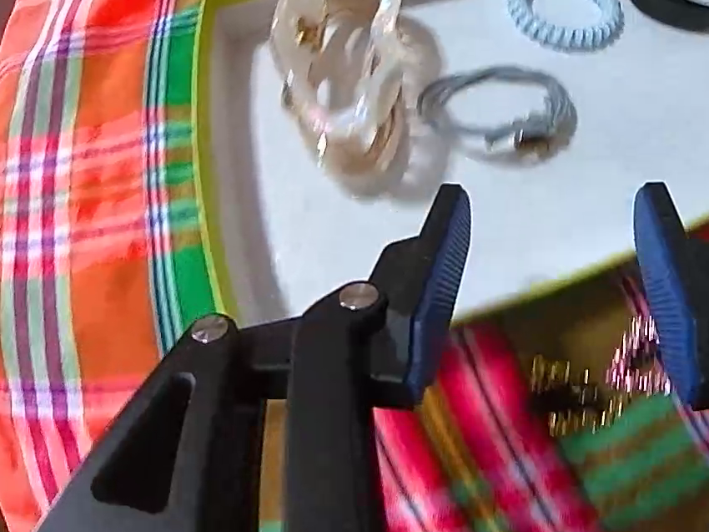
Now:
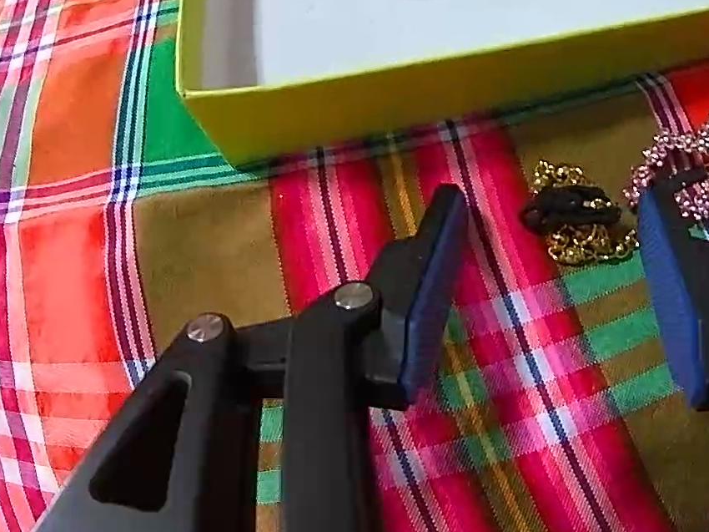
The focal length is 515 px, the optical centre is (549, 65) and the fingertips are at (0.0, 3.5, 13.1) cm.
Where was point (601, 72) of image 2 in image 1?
[582, 274]
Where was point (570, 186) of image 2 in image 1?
[562, 377]
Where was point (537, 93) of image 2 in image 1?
[528, 298]
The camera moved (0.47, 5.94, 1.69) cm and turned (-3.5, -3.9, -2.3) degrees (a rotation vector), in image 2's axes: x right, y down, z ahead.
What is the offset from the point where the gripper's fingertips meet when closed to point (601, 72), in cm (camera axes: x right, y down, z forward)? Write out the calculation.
Match in image 1: (582, 274)
Lens distortion: too large to triangulate
Estimated depth ≈ 14.5 cm
Right of the camera = (x - centre x) × depth / focal length = (601 - 549) × 14.5 / 515 = 1.5 cm
Down from the camera = (y - centre y) × depth / focal length = (72 - 65) × 14.5 / 515 = 0.2 cm
From the fingertips = (right, down, depth) - fingertips = (1.5, 0.2, 14.5) - (0.0, 3.5, 13.1) = (1.5, -3.3, 1.4) cm
Between the fingers? no
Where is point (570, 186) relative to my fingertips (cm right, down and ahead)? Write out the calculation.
Match in image 1: (562, 377)
Lens distortion: too large to triangulate
Estimated depth ≈ 12.5 cm
Right of the camera = (x - centre x) × depth / focal length = (570 - 549) × 12.5 / 515 = 0.5 cm
Down from the camera = (y - centre y) × depth / focal length = (186 - 65) × 12.5 / 515 = 2.9 cm
From the fingertips = (right, down, depth) - fingertips = (0.5, 2.9, 12.5) - (0.0, 3.5, 13.1) = (0.5, -0.6, -0.6) cm
Between the fingers? yes
